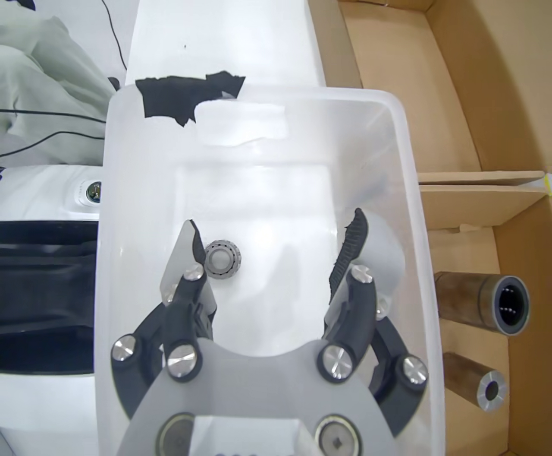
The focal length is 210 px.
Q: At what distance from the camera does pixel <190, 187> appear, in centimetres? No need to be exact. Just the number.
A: 21
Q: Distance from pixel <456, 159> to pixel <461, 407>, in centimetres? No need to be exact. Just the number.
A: 29
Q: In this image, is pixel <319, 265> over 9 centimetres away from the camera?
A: yes
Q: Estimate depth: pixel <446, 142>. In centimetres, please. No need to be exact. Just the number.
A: 25
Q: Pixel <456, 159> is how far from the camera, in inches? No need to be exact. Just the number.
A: 10
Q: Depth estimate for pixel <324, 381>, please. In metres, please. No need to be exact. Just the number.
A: 0.05
